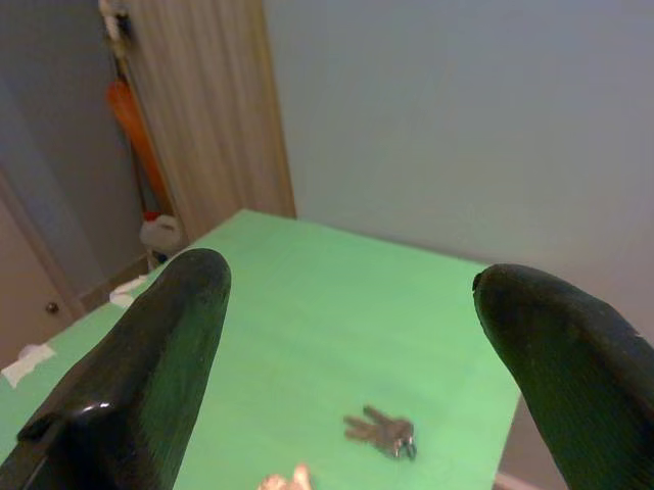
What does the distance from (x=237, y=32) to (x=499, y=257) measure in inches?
22.65

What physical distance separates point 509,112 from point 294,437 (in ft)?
1.239

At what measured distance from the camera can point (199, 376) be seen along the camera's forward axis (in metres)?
0.082

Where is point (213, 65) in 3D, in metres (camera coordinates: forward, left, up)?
(0.802, 0.229, 0.348)

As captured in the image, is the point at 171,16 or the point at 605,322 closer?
the point at 605,322

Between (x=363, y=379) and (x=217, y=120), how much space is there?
677mm

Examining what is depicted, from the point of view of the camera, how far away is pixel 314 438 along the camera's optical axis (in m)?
0.348

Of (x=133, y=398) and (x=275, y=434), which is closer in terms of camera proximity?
(x=133, y=398)

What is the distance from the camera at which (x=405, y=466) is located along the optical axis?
1.055 ft

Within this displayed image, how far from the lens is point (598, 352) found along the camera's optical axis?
0.210 feet

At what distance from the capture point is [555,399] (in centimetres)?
7.5

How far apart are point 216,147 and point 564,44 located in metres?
0.715

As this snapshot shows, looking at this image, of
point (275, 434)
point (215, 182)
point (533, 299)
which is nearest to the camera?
point (533, 299)

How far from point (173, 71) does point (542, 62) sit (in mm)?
729

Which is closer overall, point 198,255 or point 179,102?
point 198,255

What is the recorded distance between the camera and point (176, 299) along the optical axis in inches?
2.96

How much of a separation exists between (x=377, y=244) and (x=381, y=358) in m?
0.192

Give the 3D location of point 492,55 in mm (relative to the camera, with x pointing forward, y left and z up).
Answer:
(412, -159, 189)

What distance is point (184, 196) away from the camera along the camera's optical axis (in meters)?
1.080

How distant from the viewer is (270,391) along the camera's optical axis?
0.391m

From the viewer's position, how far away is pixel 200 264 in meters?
0.090

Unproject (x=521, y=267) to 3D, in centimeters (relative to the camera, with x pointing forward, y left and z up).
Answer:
(9.1, -4.1, -0.5)

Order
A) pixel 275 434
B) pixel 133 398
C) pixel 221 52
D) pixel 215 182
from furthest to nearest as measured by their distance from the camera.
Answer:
1. pixel 215 182
2. pixel 221 52
3. pixel 275 434
4. pixel 133 398
